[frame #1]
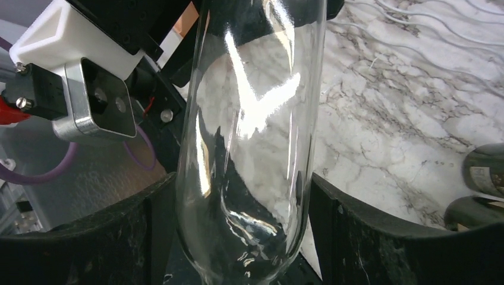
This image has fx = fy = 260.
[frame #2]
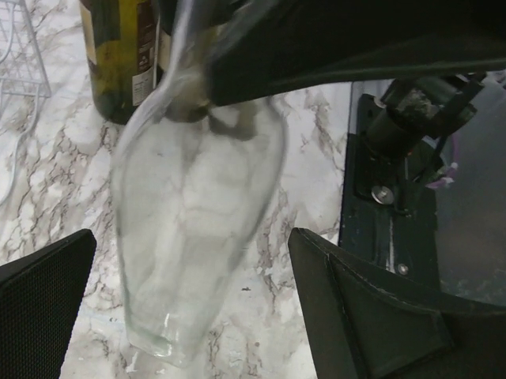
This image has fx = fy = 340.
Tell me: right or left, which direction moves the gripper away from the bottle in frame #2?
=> Right
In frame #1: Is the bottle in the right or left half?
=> Right
